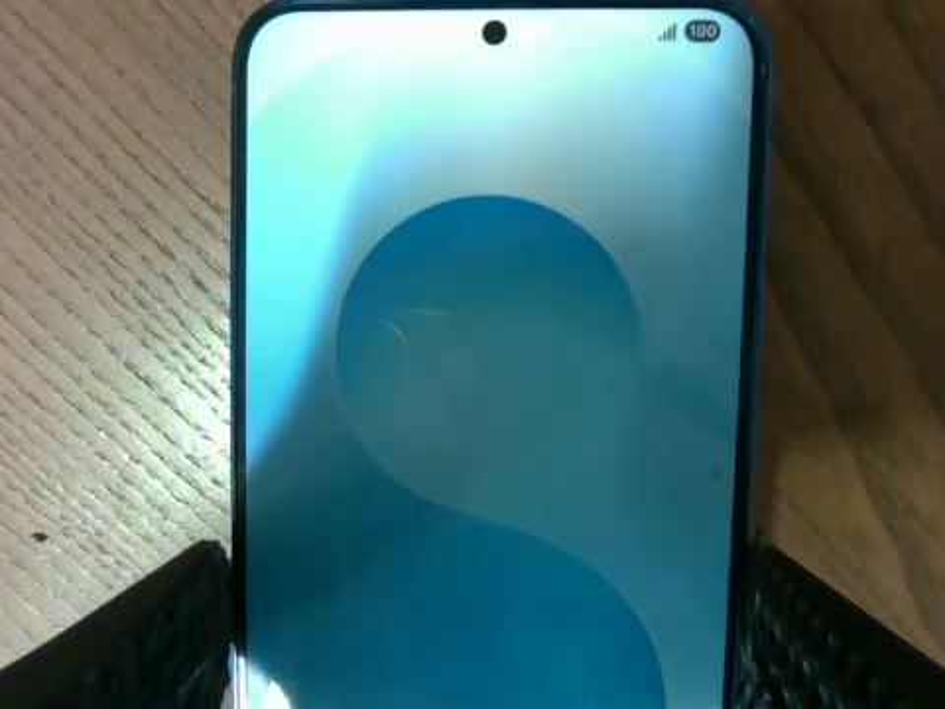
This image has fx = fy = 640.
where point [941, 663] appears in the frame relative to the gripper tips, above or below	below
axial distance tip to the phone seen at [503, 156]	2 centimetres
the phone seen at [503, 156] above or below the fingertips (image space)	above
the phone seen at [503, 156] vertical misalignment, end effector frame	up: 6 centimetres
